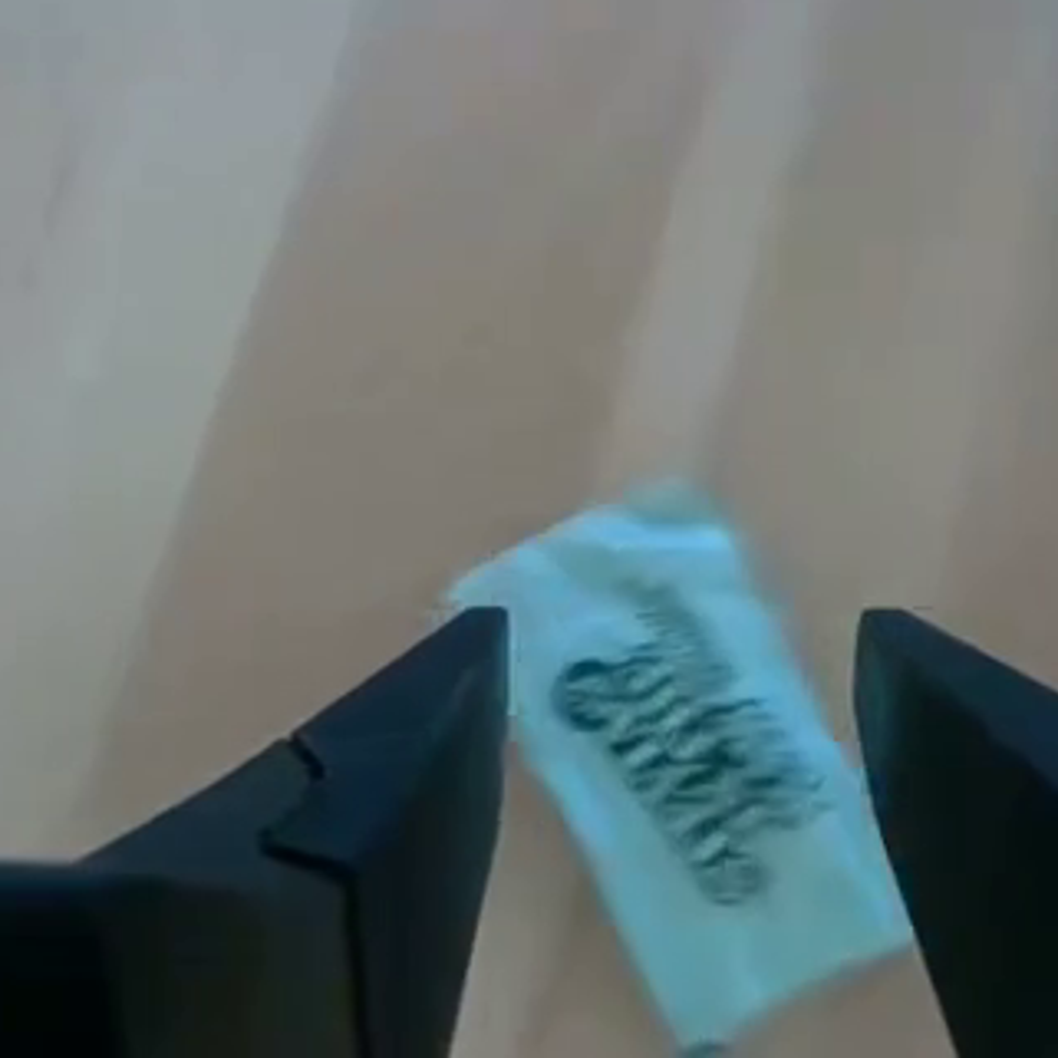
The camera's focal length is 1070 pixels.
Report the longest visible dimension of the pale green-and-white paper sweetener packet @ (680, 749). Report lengths in centimetres. Tell me briefly. -> The actual length of the pale green-and-white paper sweetener packet @ (680, 749) is close to 6.0 cm.
To grasp the pale green-and-white paper sweetener packet @ (680, 749), what opening width is needed? Report lengths in centimetres. Tell me briefly. -> Measured across, the pale green-and-white paper sweetener packet @ (680, 749) comes to 3.2 cm.
camera to the pale green-and-white paper sweetener packet @ (680, 749) distance pls
Report lengths in centimetres. Tell me briefly. -> The camera sees the pale green-and-white paper sweetener packet @ (680, 749) at a depth of 12.5 cm.
